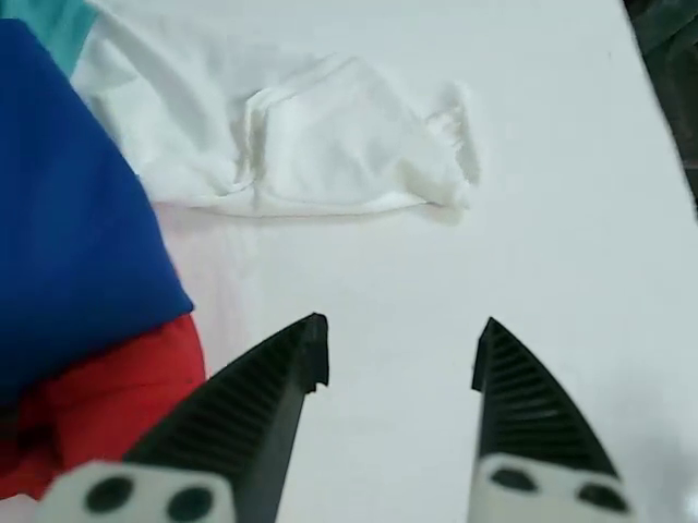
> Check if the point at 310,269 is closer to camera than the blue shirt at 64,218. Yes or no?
no
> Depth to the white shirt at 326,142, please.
29.9 cm
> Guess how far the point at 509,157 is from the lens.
35.3 cm
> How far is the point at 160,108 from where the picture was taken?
27.2 cm
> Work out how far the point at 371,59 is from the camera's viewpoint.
33.4 cm
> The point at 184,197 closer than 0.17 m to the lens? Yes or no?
no
